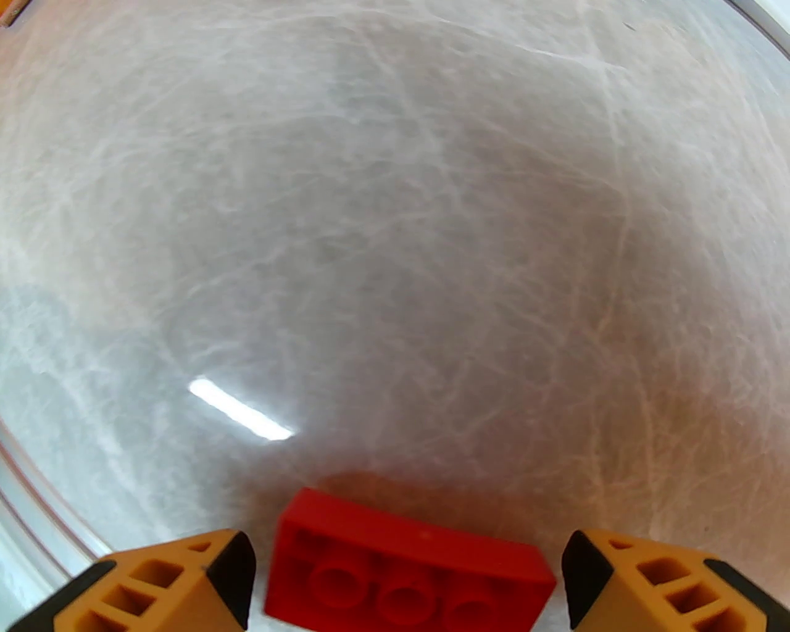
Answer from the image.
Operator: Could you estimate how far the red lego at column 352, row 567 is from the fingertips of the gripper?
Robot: Distance from the claw tips to the red lego at column 352, row 567 is estimated at 1.7 centimeters.
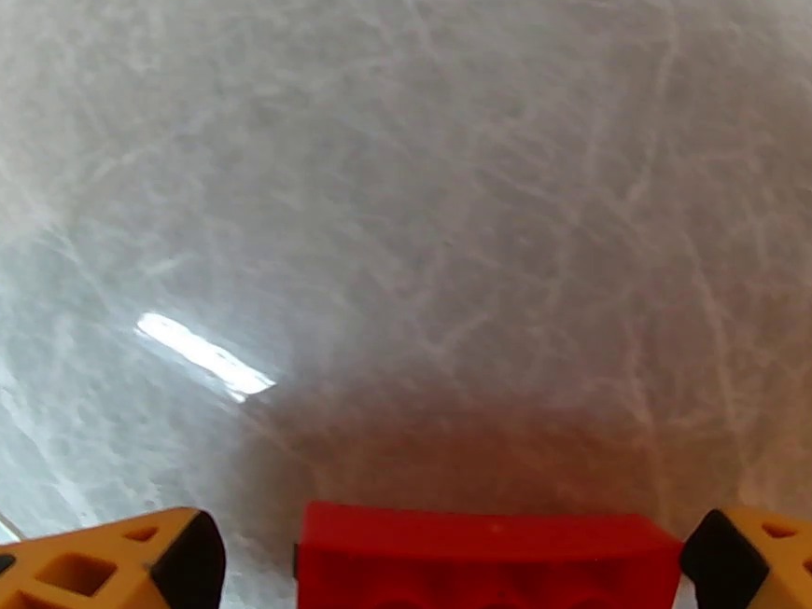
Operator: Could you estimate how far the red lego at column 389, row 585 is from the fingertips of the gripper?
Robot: Distance from the claw tips to the red lego at column 389, row 585 is estimated at 1.5 centimeters.
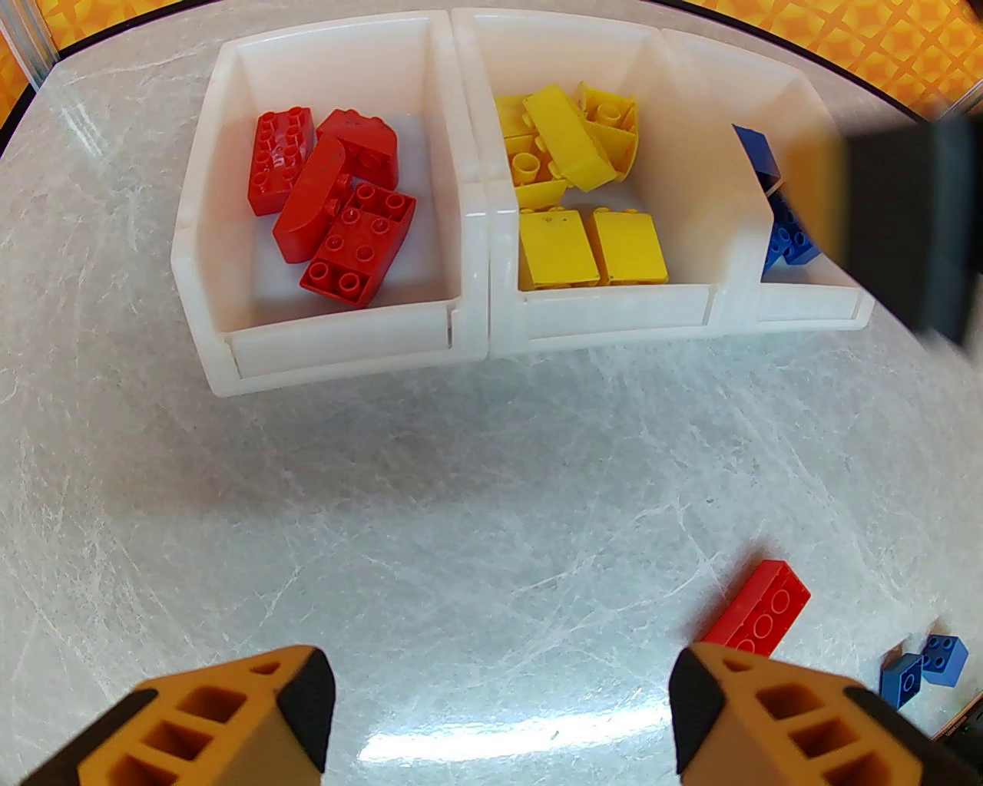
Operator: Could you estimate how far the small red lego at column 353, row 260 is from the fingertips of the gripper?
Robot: Distance from the claw tips to the small red lego at column 353, row 260 is estimated at 18.5 centimeters.
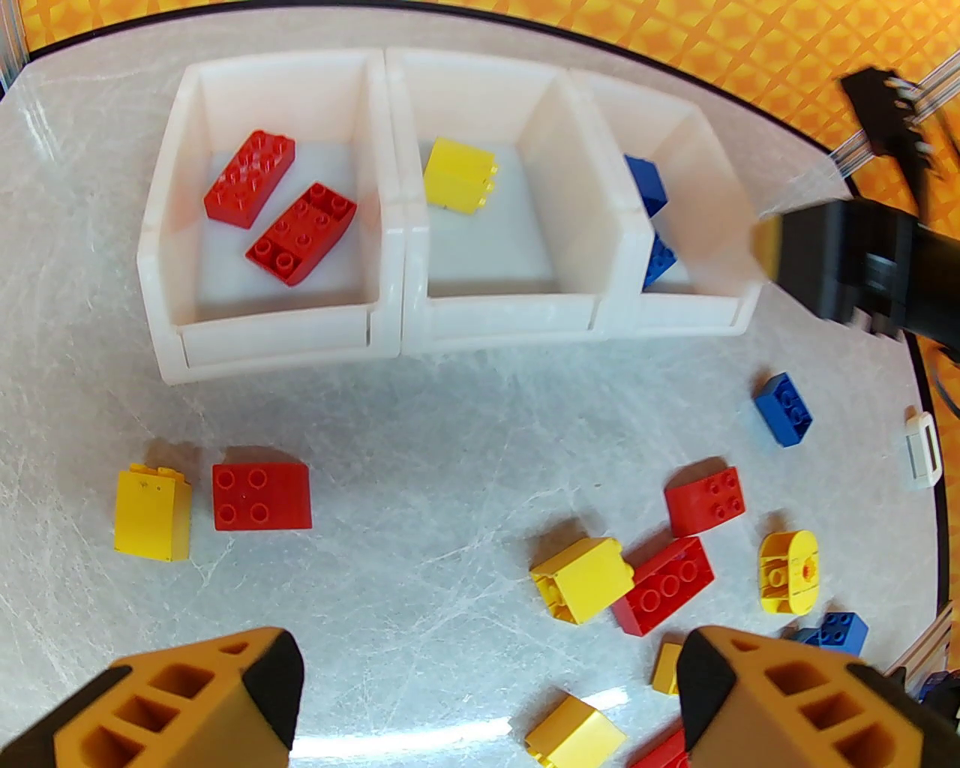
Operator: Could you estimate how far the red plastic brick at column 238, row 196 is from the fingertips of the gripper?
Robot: Distance from the claw tips to the red plastic brick at column 238, row 196 is estimated at 26.1 centimeters.
